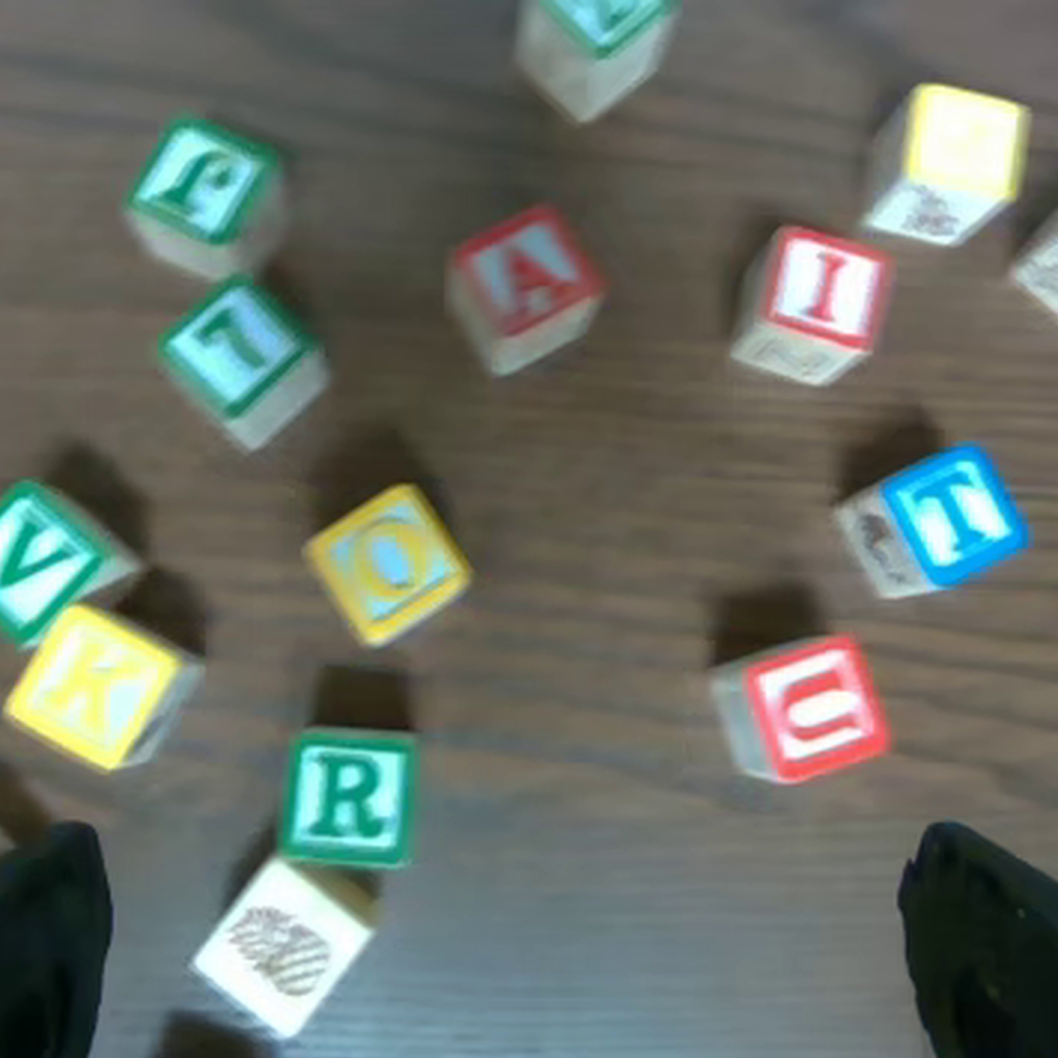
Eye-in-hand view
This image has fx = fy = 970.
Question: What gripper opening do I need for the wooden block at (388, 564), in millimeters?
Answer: 31 mm.

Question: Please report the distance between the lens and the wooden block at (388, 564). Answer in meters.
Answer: 0.239 m.

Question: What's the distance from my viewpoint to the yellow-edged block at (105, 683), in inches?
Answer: 9.0 in.

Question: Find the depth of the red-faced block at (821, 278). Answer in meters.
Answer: 0.259 m.

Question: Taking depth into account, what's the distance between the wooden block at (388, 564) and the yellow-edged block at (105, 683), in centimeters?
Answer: 7.3 cm.

